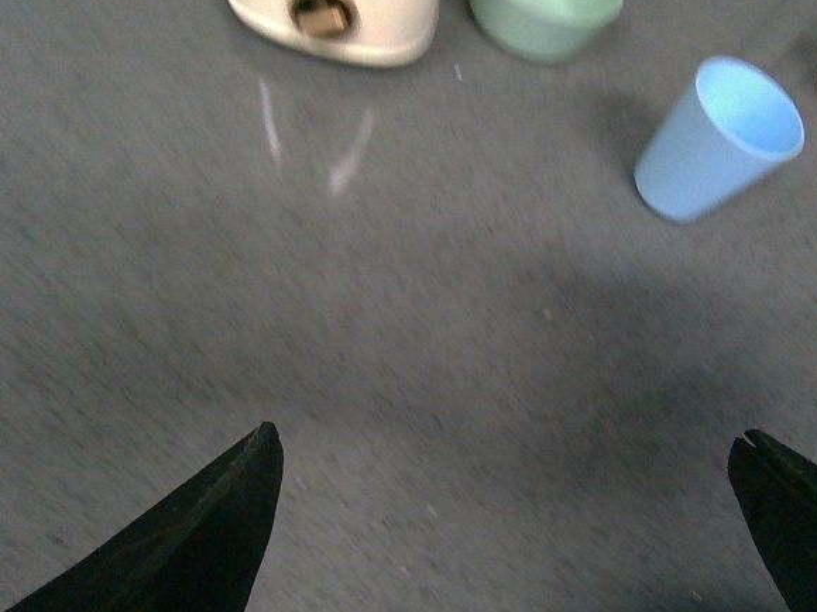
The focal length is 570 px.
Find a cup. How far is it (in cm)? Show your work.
Pixel: (710, 137)
Endpoints: (669, 115), (761, 175)
Size in the image = √((761 − 669)² + (175 − 115)²) = 110 px
Physical size ≈ 6.6 cm
Depth = focal length × physical size / size in the image = 570 × 6.6 / 110 = 34.2 cm
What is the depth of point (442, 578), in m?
0.25
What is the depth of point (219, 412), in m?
0.26
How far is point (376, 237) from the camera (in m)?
0.32
